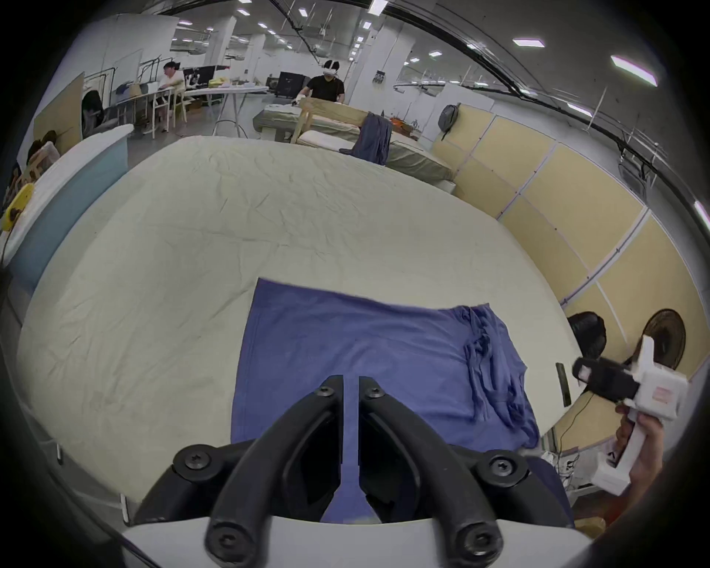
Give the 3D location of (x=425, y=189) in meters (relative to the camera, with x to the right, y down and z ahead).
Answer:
(0.351, -0.478, 0.938)

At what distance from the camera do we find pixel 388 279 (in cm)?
42.9

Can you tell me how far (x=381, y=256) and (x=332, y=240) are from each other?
0.372 ft

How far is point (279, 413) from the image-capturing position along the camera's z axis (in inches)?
8.43

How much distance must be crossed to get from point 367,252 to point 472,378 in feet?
1.100

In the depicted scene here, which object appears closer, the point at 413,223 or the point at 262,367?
the point at 262,367

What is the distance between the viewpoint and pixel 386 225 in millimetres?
559

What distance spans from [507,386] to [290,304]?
436mm

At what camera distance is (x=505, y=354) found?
0.399 metres

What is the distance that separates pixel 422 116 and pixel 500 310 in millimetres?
7360

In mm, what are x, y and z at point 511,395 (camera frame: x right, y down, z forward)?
(309, 217, 301)

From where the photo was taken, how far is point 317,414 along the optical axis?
7.2 centimetres

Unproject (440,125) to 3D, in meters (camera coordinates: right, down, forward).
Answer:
(1.298, -2.427, 2.421)

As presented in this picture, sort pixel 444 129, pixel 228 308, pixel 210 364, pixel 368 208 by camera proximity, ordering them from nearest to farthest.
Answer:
pixel 210 364 → pixel 228 308 → pixel 368 208 → pixel 444 129

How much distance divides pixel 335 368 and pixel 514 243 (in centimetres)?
131.7

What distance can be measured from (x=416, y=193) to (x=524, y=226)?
1.250m

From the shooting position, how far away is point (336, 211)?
1.719 feet

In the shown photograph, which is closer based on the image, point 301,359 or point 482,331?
point 301,359

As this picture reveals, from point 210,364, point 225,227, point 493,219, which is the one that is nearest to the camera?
point 210,364

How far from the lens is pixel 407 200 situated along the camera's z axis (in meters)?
0.740

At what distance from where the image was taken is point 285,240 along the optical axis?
39.9cm

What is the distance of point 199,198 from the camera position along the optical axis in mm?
392

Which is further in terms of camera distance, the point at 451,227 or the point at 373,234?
the point at 451,227
